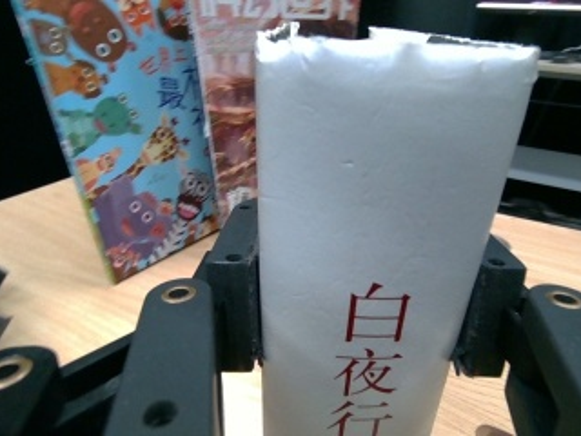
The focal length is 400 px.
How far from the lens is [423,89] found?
2.13 inches

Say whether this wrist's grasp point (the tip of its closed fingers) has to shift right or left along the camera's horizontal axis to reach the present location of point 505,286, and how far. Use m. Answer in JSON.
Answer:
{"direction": "right", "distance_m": 0.026}

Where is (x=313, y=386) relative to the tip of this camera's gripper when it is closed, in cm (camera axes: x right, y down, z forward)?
(-1.1, 2.9, -3.0)

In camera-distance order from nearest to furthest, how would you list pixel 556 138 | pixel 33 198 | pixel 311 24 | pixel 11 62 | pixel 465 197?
pixel 465 197, pixel 311 24, pixel 33 198, pixel 11 62, pixel 556 138

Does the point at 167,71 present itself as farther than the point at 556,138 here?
No

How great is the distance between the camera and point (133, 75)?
33.5 cm

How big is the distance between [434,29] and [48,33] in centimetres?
159.3

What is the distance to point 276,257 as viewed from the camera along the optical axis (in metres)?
0.07

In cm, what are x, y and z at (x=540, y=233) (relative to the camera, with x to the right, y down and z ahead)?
(28.8, 1.8, 43.6)

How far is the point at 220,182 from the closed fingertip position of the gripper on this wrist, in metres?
0.26

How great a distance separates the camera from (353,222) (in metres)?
0.06

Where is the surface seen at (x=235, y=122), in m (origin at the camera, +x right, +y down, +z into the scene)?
(-0.049, -0.086, 0.358)

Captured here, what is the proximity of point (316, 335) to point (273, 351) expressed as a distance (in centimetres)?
1.2

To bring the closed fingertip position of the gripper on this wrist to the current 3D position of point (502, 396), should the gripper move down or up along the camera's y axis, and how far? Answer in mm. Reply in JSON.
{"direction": "down", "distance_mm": 109}

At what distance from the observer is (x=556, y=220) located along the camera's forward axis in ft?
6.00

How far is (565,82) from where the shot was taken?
1.51 meters

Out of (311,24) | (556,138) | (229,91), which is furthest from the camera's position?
(556,138)

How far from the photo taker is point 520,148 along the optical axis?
5.460 feet

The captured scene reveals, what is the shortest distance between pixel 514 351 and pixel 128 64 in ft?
1.14

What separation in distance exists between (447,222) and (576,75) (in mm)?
1442

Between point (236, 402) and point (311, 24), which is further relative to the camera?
point (311, 24)

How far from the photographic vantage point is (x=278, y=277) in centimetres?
7.3

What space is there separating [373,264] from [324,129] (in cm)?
2.5

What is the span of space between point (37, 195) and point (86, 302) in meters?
0.27

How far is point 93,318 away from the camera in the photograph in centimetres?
31.8

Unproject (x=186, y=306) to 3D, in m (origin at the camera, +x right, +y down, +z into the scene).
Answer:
(-0.018, 0.015, 0.069)

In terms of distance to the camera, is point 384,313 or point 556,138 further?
point 556,138
